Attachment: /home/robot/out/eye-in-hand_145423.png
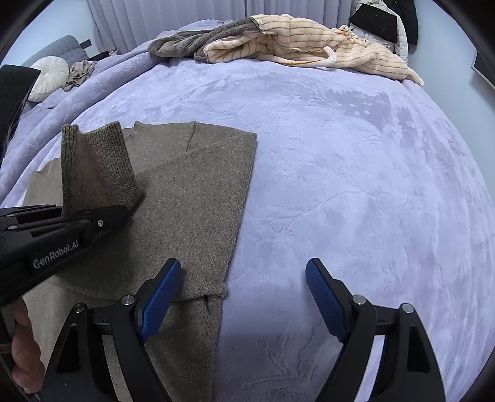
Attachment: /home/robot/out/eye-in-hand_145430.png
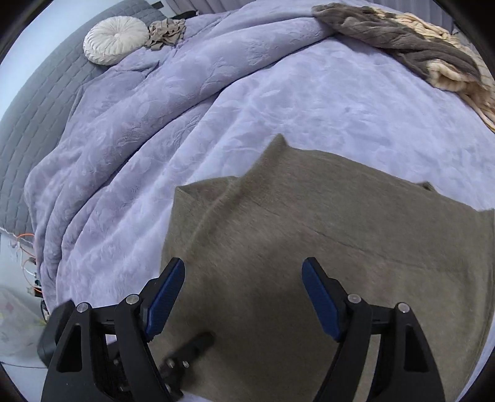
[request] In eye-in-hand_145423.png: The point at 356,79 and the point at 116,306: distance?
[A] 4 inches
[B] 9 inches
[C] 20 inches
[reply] C
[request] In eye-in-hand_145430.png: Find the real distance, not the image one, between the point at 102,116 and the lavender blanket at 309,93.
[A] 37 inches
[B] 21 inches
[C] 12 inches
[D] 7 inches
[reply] B
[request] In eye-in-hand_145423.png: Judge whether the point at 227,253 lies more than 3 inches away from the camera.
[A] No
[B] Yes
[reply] B
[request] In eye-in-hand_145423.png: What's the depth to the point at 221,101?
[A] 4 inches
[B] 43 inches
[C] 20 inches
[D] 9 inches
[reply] D
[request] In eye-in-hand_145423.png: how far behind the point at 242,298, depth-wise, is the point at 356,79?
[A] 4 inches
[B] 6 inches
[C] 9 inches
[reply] B
